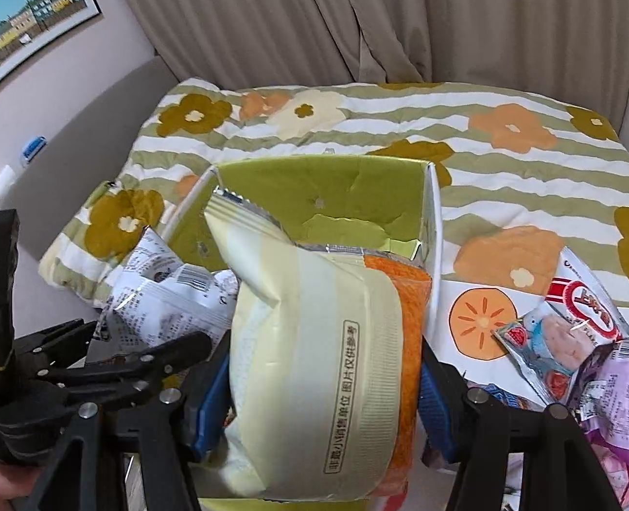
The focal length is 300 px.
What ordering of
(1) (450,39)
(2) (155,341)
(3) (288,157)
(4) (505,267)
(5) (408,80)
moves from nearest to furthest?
(2) (155,341) → (3) (288,157) → (4) (505,267) → (1) (450,39) → (5) (408,80)

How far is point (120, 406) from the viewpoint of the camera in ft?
0.290

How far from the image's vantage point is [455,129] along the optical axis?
760 millimetres

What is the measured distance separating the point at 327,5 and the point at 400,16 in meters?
0.283

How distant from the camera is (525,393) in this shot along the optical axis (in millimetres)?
217

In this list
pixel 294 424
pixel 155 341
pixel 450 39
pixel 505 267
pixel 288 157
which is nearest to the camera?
pixel 294 424

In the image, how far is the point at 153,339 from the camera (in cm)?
15.1

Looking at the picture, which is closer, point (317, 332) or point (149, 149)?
point (317, 332)

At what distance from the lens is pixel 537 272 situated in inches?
18.48

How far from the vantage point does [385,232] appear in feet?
1.100

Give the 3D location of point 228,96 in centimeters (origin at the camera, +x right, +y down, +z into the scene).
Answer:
(-37.4, -68.1, 111.4)

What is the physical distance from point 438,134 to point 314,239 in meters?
0.626

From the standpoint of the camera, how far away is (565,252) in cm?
21.2

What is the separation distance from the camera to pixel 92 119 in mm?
878

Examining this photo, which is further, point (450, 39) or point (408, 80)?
point (408, 80)

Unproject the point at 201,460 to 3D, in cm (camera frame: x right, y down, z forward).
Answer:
(-3.1, 5.4, 6.1)

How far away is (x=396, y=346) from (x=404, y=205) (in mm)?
236

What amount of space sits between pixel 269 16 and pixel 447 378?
143.9cm

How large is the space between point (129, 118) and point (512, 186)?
1421mm

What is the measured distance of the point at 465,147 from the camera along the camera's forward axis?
70.4cm

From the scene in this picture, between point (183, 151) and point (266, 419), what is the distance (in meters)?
1.039

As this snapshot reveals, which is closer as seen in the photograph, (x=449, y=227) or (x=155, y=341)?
(x=155, y=341)

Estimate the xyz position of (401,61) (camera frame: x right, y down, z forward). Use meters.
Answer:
(0.342, -0.775, 0.966)
